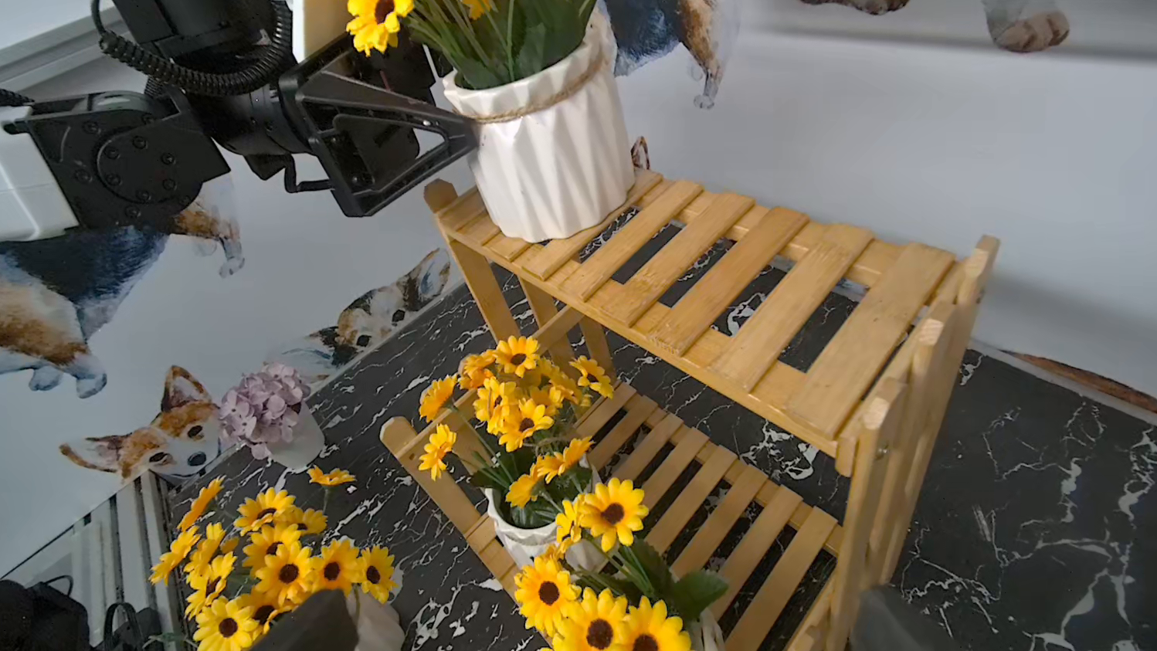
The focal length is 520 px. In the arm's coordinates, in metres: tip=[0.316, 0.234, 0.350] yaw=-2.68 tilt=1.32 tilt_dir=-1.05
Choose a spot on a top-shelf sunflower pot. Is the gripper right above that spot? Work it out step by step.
Top-shelf sunflower pot: at (558, 169)
Where the gripper would land: below the image
Error right in the image ≈ -0.029 m
Error up in the image ≈ 0.207 m
Image right, in the arm's axes = (cos(yaw), sin(yaw)) = (cos(-2.68), sin(-2.68)) = (-0.895, -0.445)
Image up, in the arm's axes = (-sin(yaw), cos(yaw)) = (0.445, -0.895)
Move = error right · image right + error up · image up = -0.029 · (-0.895, -0.445) + 0.207 · (0.445, -0.895) = (0.118, -0.172) m
New position = tip + move = (0.316, 0.234) + (0.118, -0.172) = (0.434, 0.062) m
Distance to move = √(0.118² + (-0.172)²) = 0.209 m
Lined up (within 0.02 m)? 0.209 ≥ 0.02, so no
